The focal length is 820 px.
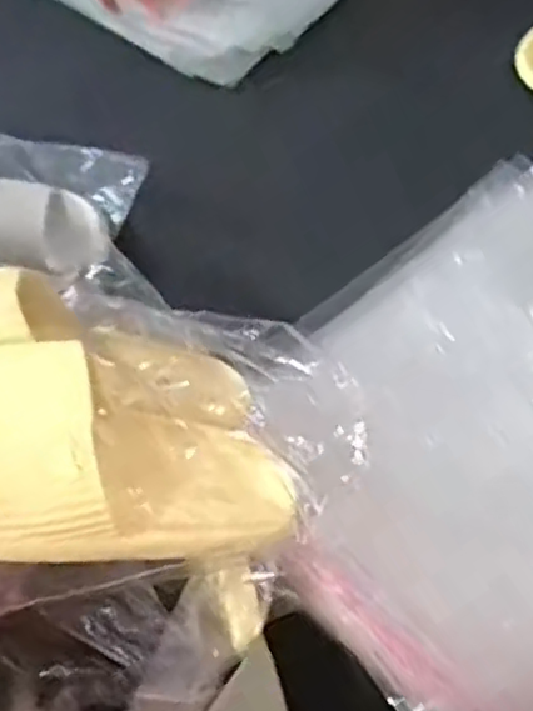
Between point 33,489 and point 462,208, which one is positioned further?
point 462,208

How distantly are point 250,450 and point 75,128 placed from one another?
2.223 feet

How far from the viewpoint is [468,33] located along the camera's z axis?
90.7 cm

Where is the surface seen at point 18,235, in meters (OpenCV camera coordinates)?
(-0.216, -0.102, 0.758)

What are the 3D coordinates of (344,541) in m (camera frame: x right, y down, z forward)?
(0.055, 0.131, 0.560)

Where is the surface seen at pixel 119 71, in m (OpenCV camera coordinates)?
(-0.164, -0.318, 0.999)

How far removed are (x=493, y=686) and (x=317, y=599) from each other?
0.430 feet

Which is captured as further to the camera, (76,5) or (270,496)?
(76,5)

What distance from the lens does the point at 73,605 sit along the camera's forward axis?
425 millimetres

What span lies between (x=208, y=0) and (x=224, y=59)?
0.262 ft

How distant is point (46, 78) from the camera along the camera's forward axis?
1.029 metres

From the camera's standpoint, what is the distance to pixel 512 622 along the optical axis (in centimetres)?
52.4

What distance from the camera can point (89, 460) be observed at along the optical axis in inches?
15.49

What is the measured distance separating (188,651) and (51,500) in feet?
0.445

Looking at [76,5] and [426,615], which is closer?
[426,615]

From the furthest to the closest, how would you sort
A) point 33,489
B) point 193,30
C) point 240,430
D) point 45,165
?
1. point 193,30
2. point 45,165
3. point 240,430
4. point 33,489

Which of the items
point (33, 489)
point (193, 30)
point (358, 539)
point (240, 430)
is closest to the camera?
point (33, 489)

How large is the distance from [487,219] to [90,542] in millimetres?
463

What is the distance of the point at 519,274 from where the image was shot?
0.679 metres

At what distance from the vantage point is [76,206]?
78.2cm

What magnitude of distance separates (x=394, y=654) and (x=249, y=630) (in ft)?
0.341

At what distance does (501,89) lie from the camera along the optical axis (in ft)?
2.918

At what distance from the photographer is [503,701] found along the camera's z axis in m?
0.494
